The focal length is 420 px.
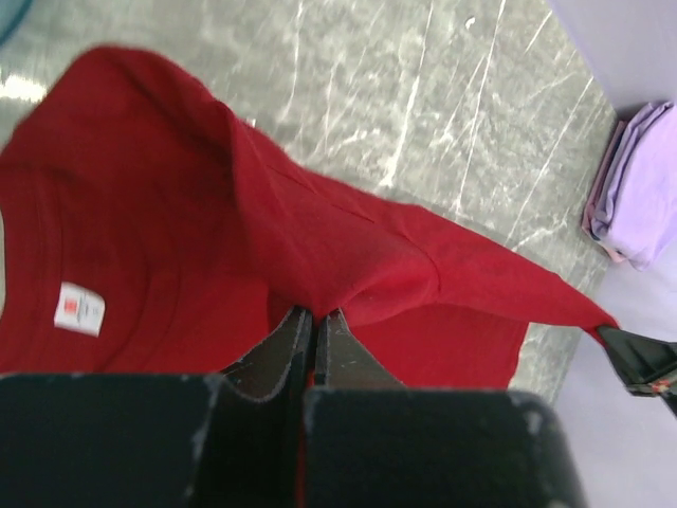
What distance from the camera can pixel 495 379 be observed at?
0.586 m

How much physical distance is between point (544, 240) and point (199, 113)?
52.9cm

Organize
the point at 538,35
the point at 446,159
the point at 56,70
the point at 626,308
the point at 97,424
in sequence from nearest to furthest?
the point at 97,424
the point at 56,70
the point at 446,159
the point at 538,35
the point at 626,308

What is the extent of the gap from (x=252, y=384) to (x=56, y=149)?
8.46 inches

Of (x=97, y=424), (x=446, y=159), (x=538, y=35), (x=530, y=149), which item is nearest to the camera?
(x=97, y=424)

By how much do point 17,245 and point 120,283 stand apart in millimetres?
57

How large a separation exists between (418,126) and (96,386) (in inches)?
15.48

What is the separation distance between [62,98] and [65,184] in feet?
0.149

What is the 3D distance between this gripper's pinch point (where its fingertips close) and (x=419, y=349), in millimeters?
334

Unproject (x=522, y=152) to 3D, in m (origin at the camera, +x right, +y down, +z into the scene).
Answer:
(0.229, -0.128, 0.510)

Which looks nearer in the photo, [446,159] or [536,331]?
[446,159]

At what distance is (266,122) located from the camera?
0.298 metres

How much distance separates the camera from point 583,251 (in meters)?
0.704

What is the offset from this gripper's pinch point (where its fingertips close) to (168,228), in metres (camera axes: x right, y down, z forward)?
(-0.103, -0.036, 0.119)

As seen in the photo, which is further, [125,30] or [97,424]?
[125,30]

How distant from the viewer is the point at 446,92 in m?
0.403

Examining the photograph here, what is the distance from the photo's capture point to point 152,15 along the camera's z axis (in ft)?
0.782

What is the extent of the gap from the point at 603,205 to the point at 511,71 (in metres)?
0.297

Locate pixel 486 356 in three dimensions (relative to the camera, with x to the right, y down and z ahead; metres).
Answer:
(0.199, 0.132, 0.549)

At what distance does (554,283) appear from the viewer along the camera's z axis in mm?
436

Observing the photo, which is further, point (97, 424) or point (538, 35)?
point (538, 35)

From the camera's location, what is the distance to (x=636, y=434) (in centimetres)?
73.4

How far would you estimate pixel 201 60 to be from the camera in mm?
260

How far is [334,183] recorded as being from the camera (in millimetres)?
338

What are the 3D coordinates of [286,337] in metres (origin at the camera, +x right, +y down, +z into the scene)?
(-0.013, 0.020, 0.102)

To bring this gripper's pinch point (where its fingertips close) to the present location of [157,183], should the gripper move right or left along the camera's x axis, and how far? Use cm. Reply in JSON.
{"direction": "left", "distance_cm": 10.6}

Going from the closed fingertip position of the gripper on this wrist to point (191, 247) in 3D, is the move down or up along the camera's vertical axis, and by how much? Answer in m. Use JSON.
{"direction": "up", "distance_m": 0.024}
